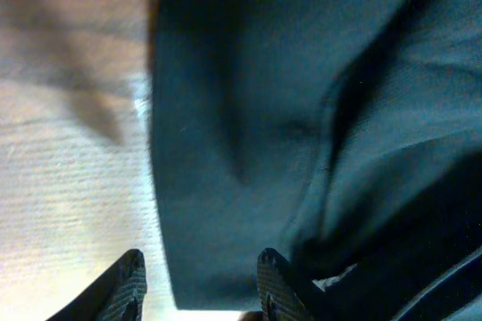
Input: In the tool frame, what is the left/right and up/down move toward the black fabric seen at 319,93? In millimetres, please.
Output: The gripper should go 42 millimetres to the right and 49 millimetres up.
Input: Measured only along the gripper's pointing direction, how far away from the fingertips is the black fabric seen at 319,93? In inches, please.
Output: Looks like 1.2 inches.
